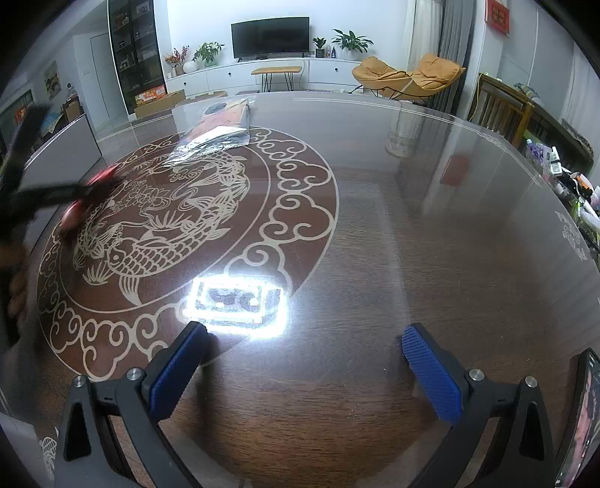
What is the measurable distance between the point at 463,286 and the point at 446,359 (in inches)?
3.46

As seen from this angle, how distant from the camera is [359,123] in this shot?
0.298 m

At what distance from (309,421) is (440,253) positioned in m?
0.145

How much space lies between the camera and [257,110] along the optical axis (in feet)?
1.116

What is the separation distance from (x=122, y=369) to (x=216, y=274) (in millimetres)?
97

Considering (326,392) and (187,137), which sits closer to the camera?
(326,392)

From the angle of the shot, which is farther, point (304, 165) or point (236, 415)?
point (304, 165)

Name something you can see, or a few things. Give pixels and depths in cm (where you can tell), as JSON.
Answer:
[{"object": "phone", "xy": [579, 417]}, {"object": "orange pack", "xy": [221, 128], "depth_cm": 26.1}, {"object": "round glass table", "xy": [413, 225]}, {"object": "red packet", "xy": [73, 216]}]

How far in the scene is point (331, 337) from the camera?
12.2cm

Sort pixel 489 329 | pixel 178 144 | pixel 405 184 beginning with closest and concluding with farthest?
pixel 489 329
pixel 405 184
pixel 178 144

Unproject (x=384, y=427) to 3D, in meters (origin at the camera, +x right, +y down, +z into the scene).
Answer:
(0.043, 0.088, 0.090)

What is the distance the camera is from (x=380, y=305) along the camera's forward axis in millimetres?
133

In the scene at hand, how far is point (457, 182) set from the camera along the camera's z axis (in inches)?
8.43

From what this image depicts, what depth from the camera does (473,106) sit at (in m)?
1.337

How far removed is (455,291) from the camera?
0.445 feet

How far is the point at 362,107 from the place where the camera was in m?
0.355

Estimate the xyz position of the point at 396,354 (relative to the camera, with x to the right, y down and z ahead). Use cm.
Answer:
(5.3, 5.5, 11.4)

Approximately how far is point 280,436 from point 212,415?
0.037 m
